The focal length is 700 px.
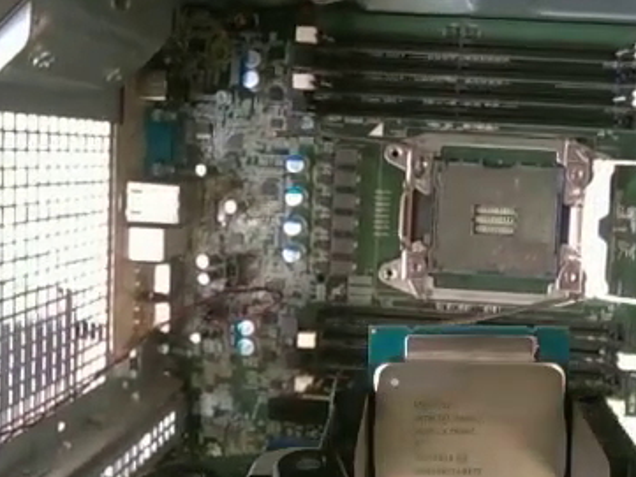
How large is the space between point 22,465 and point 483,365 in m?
0.178

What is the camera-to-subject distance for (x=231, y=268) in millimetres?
334

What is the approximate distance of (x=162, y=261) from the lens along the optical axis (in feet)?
1.062

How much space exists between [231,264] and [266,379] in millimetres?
58

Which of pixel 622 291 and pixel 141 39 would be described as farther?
pixel 622 291

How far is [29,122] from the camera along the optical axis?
0.249m

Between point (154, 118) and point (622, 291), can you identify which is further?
point (154, 118)

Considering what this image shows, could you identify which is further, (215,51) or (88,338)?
(215,51)

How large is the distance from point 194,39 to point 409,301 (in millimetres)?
159

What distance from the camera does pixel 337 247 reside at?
1.058ft

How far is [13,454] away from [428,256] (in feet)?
0.583

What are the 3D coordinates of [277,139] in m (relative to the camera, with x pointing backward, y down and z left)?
(-0.330, -0.046, 0.018)

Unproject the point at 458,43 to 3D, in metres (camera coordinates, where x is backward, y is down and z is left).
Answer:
(-0.308, -0.089, -0.064)

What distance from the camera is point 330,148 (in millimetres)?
324

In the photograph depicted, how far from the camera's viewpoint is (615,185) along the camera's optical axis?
0.300 m

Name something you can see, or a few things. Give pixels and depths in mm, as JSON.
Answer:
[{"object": "green motherboard", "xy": [229, 284], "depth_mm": 334}, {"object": "cpu", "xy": [471, 458], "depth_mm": 155}]

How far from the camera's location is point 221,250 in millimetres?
340

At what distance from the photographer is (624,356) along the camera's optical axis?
0.955 ft
